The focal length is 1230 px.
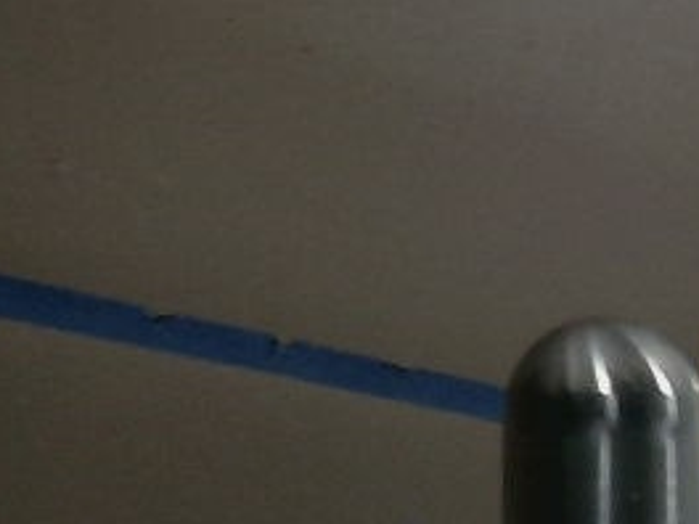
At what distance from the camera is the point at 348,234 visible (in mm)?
324

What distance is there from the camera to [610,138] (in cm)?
35.5

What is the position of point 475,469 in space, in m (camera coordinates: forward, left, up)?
(0.332, -0.034, -0.056)

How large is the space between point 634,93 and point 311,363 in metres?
0.13

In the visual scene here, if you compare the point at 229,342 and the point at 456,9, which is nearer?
the point at 229,342

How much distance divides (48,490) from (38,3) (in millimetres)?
113

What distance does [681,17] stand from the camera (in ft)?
1.21

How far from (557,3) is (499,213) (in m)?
0.07

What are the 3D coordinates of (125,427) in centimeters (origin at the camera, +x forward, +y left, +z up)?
(30.0, 5.1, -3.8)

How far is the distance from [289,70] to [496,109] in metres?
0.06

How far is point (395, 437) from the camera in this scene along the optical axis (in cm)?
32.4

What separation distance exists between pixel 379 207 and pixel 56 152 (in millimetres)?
82

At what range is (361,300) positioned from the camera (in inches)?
12.73

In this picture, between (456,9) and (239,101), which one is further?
(456,9)

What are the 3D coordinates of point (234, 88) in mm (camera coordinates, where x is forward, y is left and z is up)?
(316, 29, 44)

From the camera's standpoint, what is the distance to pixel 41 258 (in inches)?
11.70

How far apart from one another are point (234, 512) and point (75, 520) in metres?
0.04

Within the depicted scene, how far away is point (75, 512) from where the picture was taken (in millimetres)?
295

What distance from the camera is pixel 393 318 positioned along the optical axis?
1.070 ft

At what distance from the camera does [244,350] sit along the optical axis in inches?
12.26
